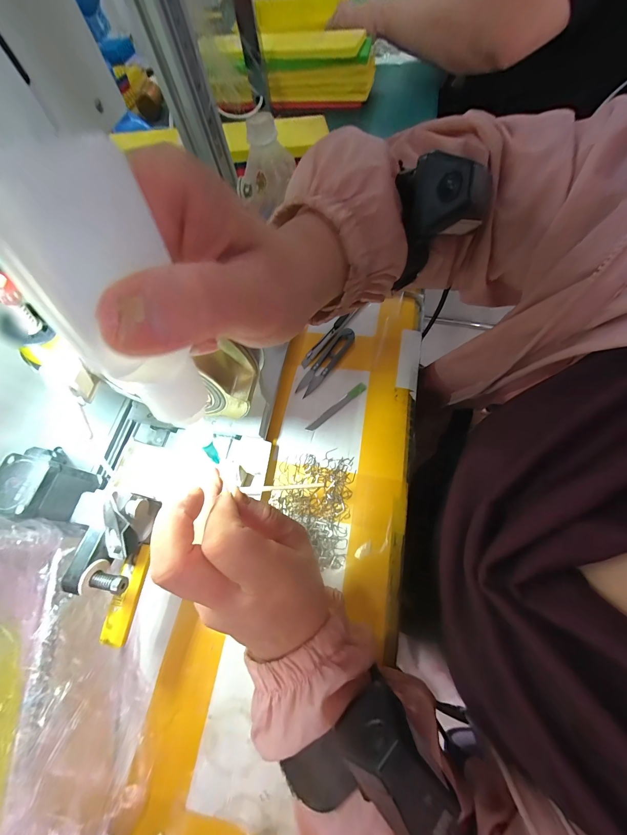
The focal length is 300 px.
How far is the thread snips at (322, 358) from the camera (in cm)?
35.4
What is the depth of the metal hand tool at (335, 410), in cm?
33.4
